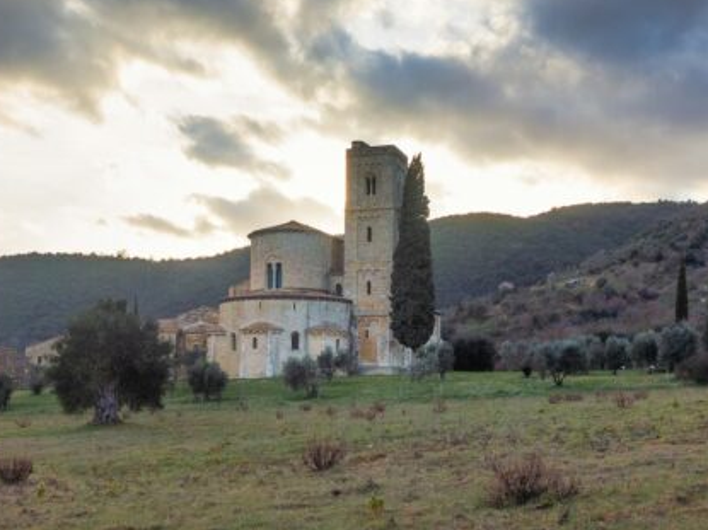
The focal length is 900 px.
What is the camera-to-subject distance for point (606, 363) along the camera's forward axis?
50413 mm

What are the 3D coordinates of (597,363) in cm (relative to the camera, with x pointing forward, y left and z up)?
(5121, -1356, -552)

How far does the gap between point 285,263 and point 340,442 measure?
169ft

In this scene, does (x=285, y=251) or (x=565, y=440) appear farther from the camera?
(x=285, y=251)

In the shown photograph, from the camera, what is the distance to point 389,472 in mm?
17319

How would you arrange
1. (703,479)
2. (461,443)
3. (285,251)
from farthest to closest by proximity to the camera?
(285,251), (461,443), (703,479)

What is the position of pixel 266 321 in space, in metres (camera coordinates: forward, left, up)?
(65.59, 6.38, -4.12)

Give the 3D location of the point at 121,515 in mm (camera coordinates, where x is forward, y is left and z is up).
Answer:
(14519, 3772, -4075)

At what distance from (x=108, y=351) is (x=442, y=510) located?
79.2ft

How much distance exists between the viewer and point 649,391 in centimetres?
3230

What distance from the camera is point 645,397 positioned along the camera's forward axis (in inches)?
1111

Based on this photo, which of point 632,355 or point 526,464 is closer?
point 526,464

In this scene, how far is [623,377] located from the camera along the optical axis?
4298 centimetres

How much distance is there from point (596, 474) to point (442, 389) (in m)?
29.6

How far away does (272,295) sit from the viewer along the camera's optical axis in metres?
65.8

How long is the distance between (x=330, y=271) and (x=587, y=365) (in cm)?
3092

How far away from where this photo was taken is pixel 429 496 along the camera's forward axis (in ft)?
47.4

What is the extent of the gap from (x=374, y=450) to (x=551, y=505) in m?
7.93

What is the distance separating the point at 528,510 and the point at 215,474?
8.06 meters

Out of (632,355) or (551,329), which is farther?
(551,329)

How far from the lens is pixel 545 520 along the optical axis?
40.0 ft

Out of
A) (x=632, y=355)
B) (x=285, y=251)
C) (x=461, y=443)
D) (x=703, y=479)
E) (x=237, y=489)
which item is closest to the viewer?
(x=703, y=479)

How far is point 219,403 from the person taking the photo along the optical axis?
46.4 meters
